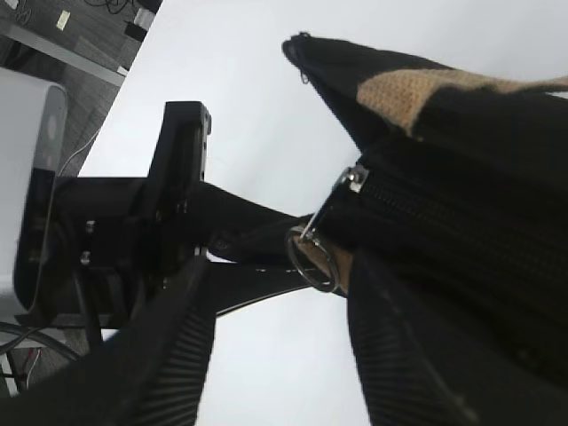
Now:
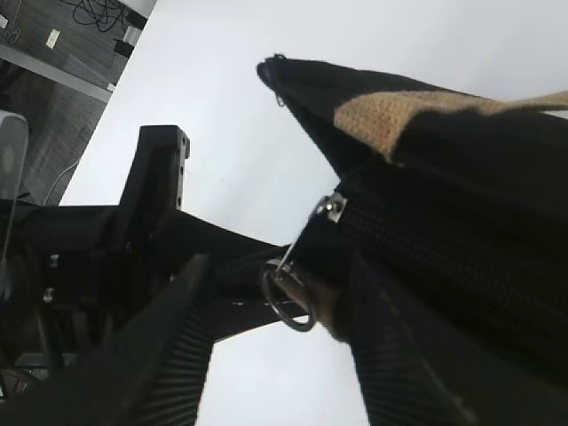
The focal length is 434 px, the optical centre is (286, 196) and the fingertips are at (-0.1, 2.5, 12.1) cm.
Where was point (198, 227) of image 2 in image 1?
[222, 198]
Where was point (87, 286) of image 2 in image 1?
[123, 252]
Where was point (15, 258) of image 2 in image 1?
[53, 224]
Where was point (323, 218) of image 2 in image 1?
[345, 188]
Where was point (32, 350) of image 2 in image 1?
[68, 310]
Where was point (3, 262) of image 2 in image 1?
[46, 226]
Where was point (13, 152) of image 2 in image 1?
[56, 120]
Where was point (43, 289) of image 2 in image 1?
[79, 253]
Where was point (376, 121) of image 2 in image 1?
[398, 96]
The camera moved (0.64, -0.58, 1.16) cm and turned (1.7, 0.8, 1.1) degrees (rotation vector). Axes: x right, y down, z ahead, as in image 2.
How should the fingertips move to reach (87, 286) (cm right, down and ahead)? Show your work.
Match in image 1: (123, 252)
Lens distortion: small
Corrected for the turn = (123, 252) rotated by (-1.7, -0.8, -1.1) degrees = (117, 269)
Parallax in x = 117 - 87 = 30 px
Pixels from centre = 117 - 286 = -169 px
Depth = (focal length · move right - pixels from centre · move ahead) / parallax = (434 · 0.64 - (-169) · 1.16) / 30 = (277.76 - (-196.04)) / 30 = 473.8 / 30 = 15.8 cm
Right of the camera = (x - centre x) · depth / focal length = (87 - 286) · 15.8 / 434 = -7.2 cm
Down from the camera = (y - centre y) · depth / focal length = (286 - 196) · 15.8 / 434 = 3.3 cm
From the fingertips = (right, down, depth) - fingertips = (-7.2, 3.3, 15.8) - (-0.1, 2.5, 12.1) = (-7.1, 0.8, 3.7) cm
Between the fingers? no
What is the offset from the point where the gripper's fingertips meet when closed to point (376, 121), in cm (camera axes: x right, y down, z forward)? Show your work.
Match in image 1: (398, 96)
Lens distortion: small
Corrected for the turn = (398, 96) rotated by (-1.7, -0.8, -1.1) degrees = (389, 108)
Parallax in x = 389 - 376 = 13 px
Pixels from centre = 389 - 286 = 103 px
Depth = (focal length · move right - pixels from centre · move ahead) / parallax = (434 · 0.64 - 103 · 1.16) / 13 = (277.76 - 119.48) / 13 = 158.28 / 13 = 12.2 cm
Right of the camera = (x - centre x) · depth / focal length = (376 - 286) · 12.2 / 434 = 2.5 cm
Down from the camera = (y - centre y) · depth / focal length = (121 - 196) · 12.2 / 434 = -2.1 cm
From the fingertips = (right, down, depth) - fingertips = (2.5, -2.1, 12.2) - (-0.1, 2.5, 12.1) = (2.6, -4.6, 0.1) cm
Between the fingers? no
